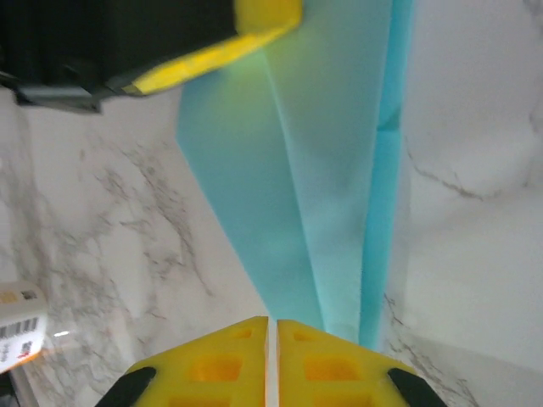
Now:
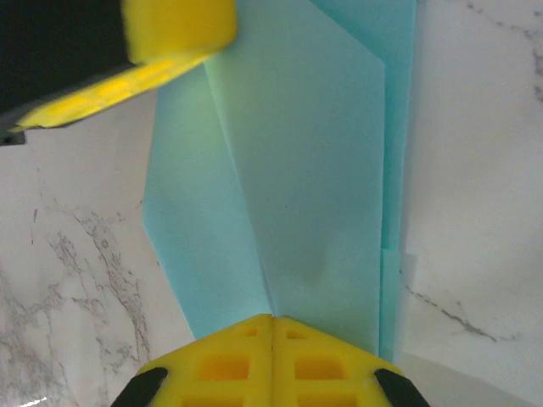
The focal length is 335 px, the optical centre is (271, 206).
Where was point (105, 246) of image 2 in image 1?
[151, 172]
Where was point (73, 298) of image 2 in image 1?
[121, 223]
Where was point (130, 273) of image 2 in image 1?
[175, 192]
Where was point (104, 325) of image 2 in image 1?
[152, 240]
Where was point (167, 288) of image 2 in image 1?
[210, 200]
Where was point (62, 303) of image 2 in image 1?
[111, 229]
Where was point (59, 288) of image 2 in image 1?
[108, 216]
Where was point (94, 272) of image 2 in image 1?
[141, 197]
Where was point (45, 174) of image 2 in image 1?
[90, 117]
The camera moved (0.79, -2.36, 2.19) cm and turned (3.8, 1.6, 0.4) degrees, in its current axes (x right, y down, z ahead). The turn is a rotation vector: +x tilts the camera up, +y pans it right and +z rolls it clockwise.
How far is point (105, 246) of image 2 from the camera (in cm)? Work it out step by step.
In image 1: (151, 172)
Lens distortion: small
Corrected for the turn = (151, 172) rotated by (-3.8, -1.6, -0.4) degrees = (141, 195)
Shift in y = 195 - 246 = -51 px
Pixels from centre = 195 - 206 = -11 px
Depth = (focal length · move down - pixels from centre · move ahead) / shift = (335 · (-2.36) - (-11) · 2.19) / (-51) = (-790.6 - (-24.09)) / (-51) = -766.51 / (-51) = 15.0 cm
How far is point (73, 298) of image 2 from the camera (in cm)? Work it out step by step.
In image 1: (121, 223)
Lens distortion: small
Corrected for the turn = (121, 223) rotated by (-3.8, -1.6, -0.4) degrees = (109, 247)
Shift in y = 247 - 298 = -51 px
Pixels from centre = 247 - 206 = 41 px
Depth = (focal length · move down - pixels from centre · move ahead) / shift = (335 · (-2.36) - 41 · 2.19) / (-51) = (-790.6 - 89.79) / (-51) = -880.39 / (-51) = 17.3 cm
